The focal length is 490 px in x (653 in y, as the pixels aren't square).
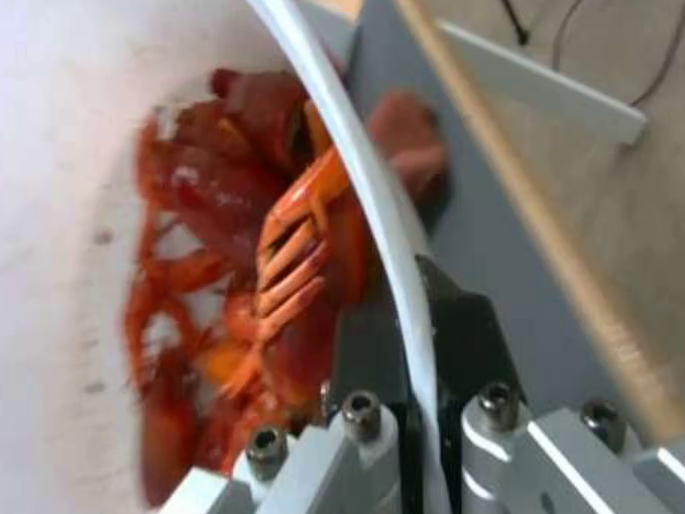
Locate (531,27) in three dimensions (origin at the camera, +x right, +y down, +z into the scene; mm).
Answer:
(540, -491, 1378)

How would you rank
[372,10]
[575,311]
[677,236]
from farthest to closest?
[677,236]
[372,10]
[575,311]

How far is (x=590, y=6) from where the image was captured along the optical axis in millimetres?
1216

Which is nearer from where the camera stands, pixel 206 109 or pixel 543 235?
pixel 206 109

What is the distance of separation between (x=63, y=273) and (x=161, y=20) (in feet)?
0.343

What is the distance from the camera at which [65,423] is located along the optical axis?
9.40 inches

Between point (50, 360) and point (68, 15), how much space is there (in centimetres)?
11.9

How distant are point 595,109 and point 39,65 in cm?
108.1

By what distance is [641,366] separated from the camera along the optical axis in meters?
0.238

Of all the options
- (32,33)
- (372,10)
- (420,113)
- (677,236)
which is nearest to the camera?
(32,33)

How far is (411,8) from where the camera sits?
1.624 ft

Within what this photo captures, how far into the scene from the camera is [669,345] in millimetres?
937

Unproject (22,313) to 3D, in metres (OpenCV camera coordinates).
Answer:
(-0.145, 0.019, 0.231)

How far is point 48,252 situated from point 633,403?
11.04 inches

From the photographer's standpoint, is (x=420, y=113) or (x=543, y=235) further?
(x=420, y=113)

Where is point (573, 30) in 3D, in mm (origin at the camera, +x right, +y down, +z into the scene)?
(604, -442, 1251)

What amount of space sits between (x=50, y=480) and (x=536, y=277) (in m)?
0.270

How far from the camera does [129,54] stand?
8.04 inches

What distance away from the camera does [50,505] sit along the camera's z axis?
0.231 meters

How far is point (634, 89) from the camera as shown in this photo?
108.1 centimetres

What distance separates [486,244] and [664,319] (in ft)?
2.707

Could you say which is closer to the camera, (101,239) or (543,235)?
(101,239)

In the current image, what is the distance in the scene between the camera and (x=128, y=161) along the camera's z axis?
22.6 cm
